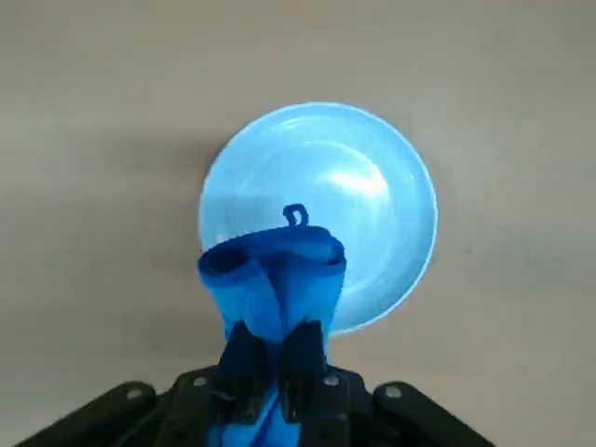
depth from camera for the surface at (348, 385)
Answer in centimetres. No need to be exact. 10 centimetres
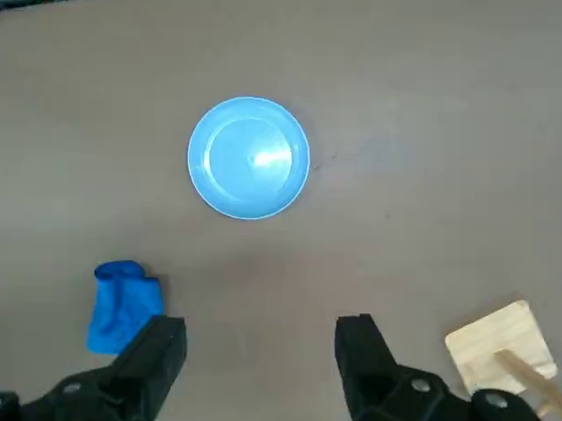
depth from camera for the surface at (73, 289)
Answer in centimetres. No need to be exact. 61 centimetres
